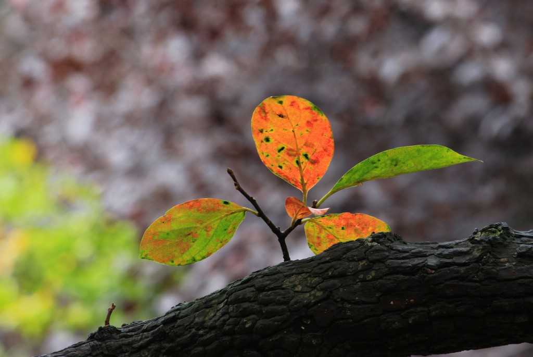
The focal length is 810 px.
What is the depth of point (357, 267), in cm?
47.6
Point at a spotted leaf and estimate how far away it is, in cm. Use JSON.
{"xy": [191, 231], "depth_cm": 50.2}
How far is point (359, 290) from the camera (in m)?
0.470
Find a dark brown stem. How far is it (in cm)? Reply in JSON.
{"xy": [267, 220], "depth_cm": 49.2}
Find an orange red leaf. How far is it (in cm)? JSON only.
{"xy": [293, 139], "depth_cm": 49.8}
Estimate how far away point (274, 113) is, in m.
0.494
